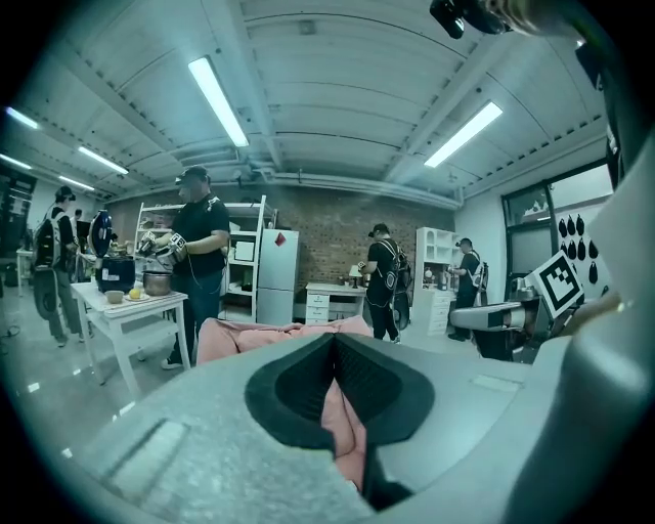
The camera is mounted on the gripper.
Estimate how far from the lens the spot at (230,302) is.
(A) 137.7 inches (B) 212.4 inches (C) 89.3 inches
(C)
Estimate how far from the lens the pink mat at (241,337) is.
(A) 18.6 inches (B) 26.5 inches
(A)
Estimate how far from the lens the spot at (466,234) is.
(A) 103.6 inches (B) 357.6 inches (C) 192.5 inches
(A)
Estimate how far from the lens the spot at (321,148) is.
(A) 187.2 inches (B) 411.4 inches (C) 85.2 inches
(C)
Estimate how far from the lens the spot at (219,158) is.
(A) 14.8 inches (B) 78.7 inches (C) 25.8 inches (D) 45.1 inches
(B)
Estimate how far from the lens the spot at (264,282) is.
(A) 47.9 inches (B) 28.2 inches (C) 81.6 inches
(C)
